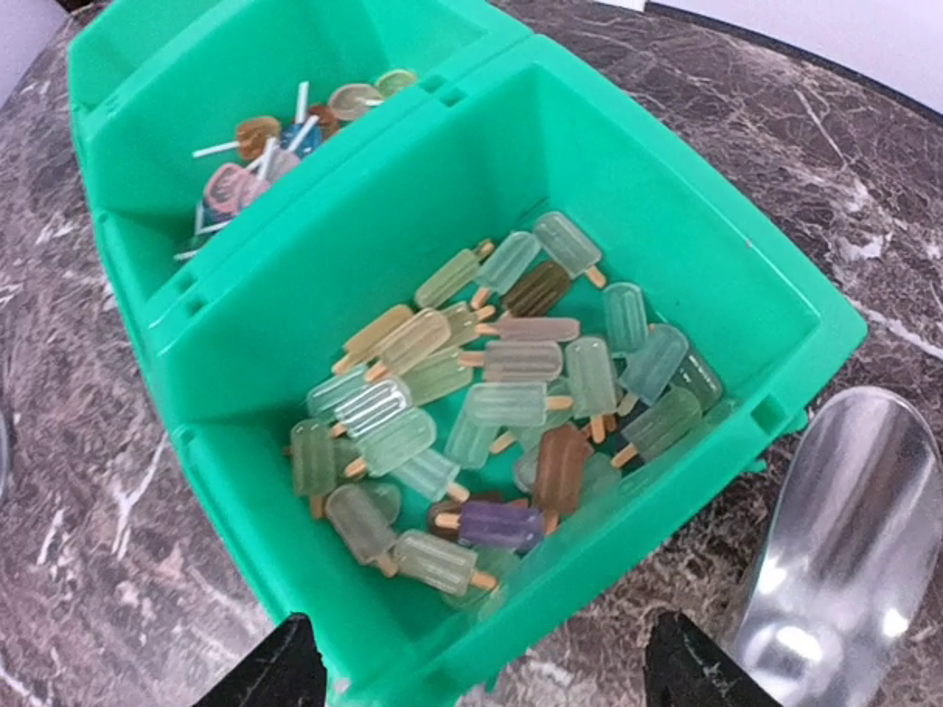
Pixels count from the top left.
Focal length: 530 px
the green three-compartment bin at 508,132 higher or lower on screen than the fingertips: Higher.
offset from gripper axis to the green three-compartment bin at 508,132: 1 centimeter to the right, 9 centimeters up.
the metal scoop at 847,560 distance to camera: 12 centimeters.
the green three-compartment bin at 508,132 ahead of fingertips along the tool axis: 11 centimeters.
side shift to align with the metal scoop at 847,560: 10 centimeters to the right.
